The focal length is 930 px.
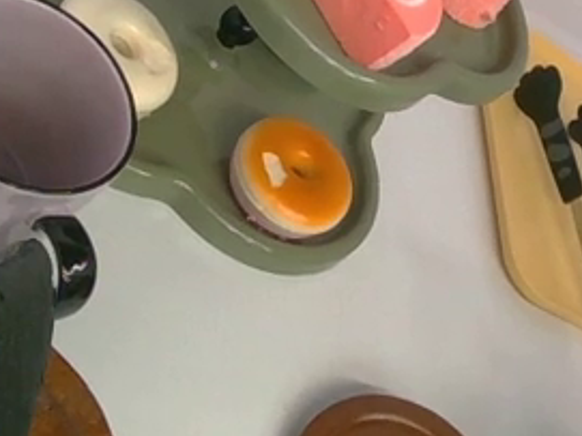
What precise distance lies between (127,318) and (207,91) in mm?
152

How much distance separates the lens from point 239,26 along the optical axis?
522 mm

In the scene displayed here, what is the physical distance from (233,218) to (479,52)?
156 millimetres

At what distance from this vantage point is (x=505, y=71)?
0.476 metres

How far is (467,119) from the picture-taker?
70.6 centimetres

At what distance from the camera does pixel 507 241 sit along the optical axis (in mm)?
650

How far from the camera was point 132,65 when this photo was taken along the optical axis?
45.2 cm

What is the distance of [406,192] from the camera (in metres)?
0.611

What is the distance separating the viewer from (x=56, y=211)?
333 millimetres

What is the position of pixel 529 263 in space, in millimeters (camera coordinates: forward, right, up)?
(653, 170, -31)

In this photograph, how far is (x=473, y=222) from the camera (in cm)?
64.4

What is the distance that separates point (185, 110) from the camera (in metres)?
0.500

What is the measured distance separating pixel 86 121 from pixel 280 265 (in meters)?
0.155

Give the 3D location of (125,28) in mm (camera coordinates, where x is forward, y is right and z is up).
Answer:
(459, -82, 95)

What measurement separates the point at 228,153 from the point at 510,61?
0.526 ft

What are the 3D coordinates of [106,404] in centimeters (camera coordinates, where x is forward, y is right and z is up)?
(39.9, -7.7, -7.8)

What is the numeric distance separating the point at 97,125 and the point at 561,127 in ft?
1.520

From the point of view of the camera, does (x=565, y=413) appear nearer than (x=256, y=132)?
No

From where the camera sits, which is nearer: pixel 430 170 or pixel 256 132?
pixel 256 132

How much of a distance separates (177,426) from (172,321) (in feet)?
0.165
